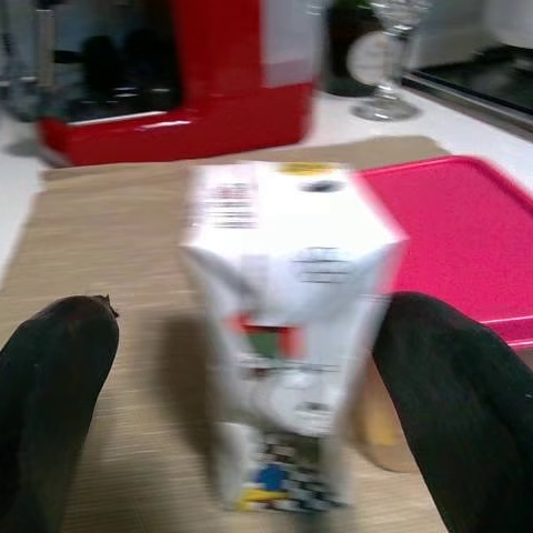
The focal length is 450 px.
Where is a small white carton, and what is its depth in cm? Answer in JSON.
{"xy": [289, 321], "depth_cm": 8.9}
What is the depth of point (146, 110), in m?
0.38
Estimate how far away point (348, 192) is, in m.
0.11
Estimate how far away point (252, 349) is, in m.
0.09
